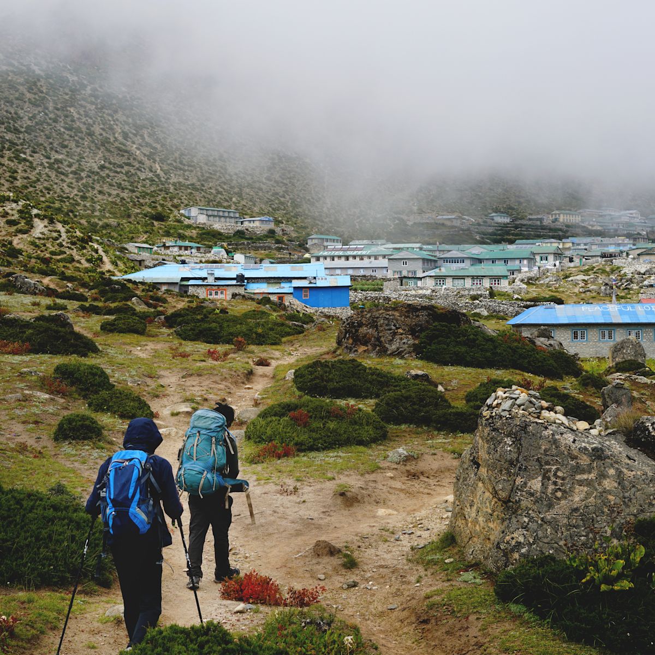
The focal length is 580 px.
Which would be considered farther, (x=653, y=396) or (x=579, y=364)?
(x=579, y=364)

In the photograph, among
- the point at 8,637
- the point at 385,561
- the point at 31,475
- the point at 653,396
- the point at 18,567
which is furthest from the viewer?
the point at 653,396

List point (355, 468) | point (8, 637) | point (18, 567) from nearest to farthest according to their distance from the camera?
point (8, 637)
point (18, 567)
point (355, 468)

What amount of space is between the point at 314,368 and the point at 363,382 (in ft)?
7.37

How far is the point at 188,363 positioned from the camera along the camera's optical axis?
88.7ft

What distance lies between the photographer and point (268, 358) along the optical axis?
31578mm

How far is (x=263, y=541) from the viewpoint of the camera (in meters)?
10.2

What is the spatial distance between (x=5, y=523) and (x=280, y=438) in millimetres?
8760

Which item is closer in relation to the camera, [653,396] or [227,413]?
[227,413]

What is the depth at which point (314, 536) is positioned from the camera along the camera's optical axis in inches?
408

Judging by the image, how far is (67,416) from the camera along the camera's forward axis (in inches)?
594

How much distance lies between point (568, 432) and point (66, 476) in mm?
9704

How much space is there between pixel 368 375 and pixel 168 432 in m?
9.38

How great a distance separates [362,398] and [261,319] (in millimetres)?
23663

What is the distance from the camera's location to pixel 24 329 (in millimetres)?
25359

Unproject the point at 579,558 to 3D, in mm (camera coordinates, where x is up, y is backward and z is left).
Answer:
(-2715, -6840, -2965)

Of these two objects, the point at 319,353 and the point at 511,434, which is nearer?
the point at 511,434

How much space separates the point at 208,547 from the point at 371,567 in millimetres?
2790

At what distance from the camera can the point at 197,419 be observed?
8039mm

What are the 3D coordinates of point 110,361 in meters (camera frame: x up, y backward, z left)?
(-1.43, -24.47, 9.12)

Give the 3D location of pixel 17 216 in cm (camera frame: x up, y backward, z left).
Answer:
(1130, -5956, 3168)

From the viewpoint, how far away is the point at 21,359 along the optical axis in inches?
851

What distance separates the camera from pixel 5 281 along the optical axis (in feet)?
134
